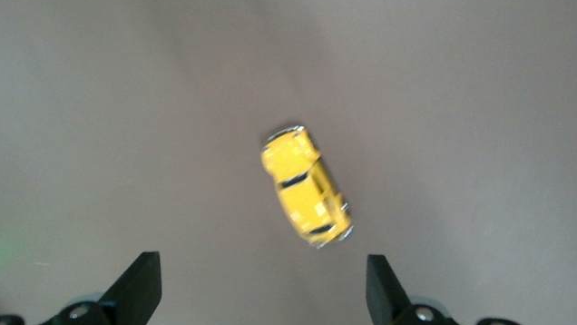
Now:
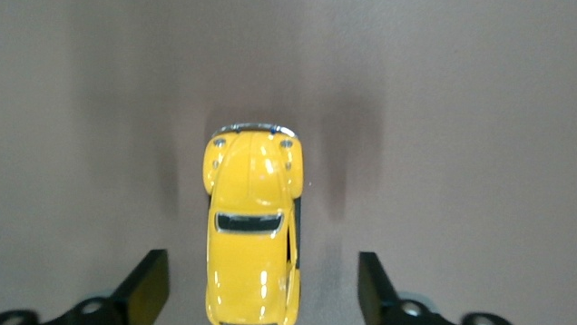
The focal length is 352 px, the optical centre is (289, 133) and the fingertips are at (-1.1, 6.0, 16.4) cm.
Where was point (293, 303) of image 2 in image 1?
[339, 211]
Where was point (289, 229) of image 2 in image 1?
[315, 175]
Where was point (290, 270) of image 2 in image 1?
[327, 195]
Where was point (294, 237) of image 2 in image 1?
[323, 177]
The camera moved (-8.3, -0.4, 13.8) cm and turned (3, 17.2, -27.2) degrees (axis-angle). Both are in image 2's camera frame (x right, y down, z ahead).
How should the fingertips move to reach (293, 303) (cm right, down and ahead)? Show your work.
Match in image 1: (339, 211)
Lens distortion: small
Without the rotation = (339, 211) rotated by (-3, -17.2, 27.2) degrees = (189, 221)
Parallax in x = 189 - 293 = -104 px
Pixels from centre = 189 - 289 = -100 px
Depth = (focal length * move right - pixels from centre * move ahead) / parallax = (352 * (-8.3) - (-100) * 13.8) / (-104) = (-2921.6 - (-1380)) / (-104) = -1541.6 / (-104) = 14.8 cm
Right of the camera = (x - centre x) * depth / focal length = (293 - 289) * 14.8 / 352 = 0.2 cm
Down from the camera = (y - centre y) * depth / focal length = (303 - 133) * 14.8 / 352 = 7.1 cm
Offset = (right, down, depth) - fingertips = (0.2, 7.1, 14.8) - (-1.1, 6.0, 16.4) = (1.3, 1.1, -1.6) cm
If I closed now, would that point be between the fingertips? maybe
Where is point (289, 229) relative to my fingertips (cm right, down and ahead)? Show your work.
Match in image 1: (315, 175)
Lens distortion: small
Without the rotation = (315, 175) rotated by (-3, -17.2, 27.2) degrees = (184, 177)
Parallax in x = 184 - 289 = -105 px
Pixels from centre = 184 - 289 = -105 px
Depth = (focal length * move right - pixels from centre * move ahead) / parallax = (352 * (-8.3) - (-105) * 13.8) / (-105) = (-2921.6 - (-1449)) / (-105) = -1472.6 / (-105) = 14.0 cm
Right of the camera = (x - centre x) * depth / focal length = (289 - 289) * 14.0 / 352 = 0.0 cm
Down from the camera = (y - centre y) * depth / focal length = (229 - 133) * 14.0 / 352 = 3.8 cm
Offset = (right, down, depth) - fingertips = (0.0, 3.8, 14.0) - (-1.1, 6.0, 16.4) = (1.1, -2.2, -2.4) cm
If I closed now, would that point be between the fingertips? no
